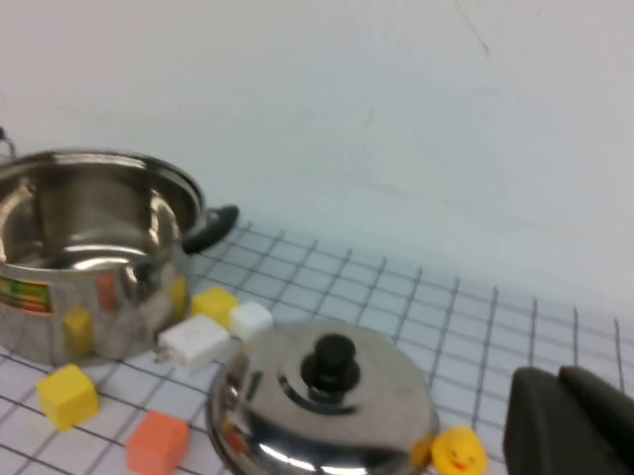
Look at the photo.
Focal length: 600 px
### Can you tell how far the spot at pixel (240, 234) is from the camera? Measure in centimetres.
75.3 centimetres

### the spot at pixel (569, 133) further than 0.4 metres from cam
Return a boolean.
True

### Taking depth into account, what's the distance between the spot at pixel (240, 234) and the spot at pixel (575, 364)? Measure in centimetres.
41.2 centimetres

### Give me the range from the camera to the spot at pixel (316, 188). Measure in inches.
30.4 inches

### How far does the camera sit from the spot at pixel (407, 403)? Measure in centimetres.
52.8 centimetres

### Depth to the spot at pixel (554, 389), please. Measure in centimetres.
10.4 centimetres

